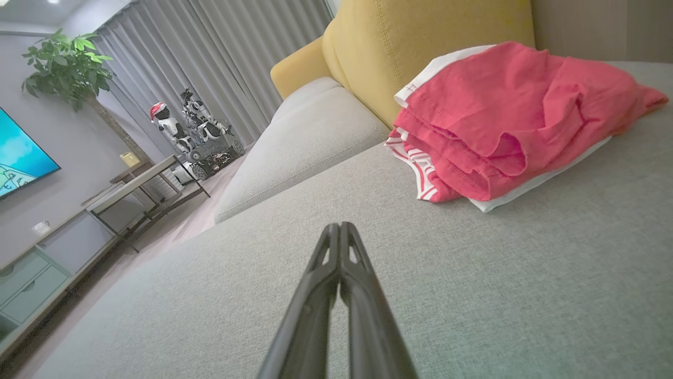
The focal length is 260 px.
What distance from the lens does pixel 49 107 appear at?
2428mm

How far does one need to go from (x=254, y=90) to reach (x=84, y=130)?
1.96 metres

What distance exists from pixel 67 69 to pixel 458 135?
12.550ft

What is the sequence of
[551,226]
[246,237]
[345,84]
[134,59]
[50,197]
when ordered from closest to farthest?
[551,226] → [246,237] → [345,84] → [50,197] → [134,59]

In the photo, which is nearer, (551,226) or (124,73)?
(551,226)

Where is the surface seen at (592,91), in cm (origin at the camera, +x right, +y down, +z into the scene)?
(18.5, -8.6, 17.9)

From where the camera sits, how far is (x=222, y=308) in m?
0.27

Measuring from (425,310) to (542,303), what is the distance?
2.66 inches

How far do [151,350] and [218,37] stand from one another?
3.90 meters

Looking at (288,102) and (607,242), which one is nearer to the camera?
(607,242)

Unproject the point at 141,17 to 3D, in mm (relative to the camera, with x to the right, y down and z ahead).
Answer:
(-2380, -2342, 3008)

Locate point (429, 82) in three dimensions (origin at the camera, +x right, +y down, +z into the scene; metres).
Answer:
(0.087, -0.121, 0.244)

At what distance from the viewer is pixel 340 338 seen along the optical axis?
0.608ft

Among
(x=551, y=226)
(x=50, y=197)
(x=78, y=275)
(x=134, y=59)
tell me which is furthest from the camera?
(x=134, y=59)

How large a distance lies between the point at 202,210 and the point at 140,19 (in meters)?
2.81

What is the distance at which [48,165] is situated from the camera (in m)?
2.17

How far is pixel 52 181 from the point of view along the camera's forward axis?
2213 millimetres

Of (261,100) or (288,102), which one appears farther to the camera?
(261,100)

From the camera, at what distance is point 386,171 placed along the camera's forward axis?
1.106 feet

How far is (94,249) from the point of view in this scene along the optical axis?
2052 mm

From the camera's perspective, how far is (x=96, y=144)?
2.76m

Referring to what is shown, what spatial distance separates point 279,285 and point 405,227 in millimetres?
135

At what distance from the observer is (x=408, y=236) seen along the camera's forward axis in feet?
0.75
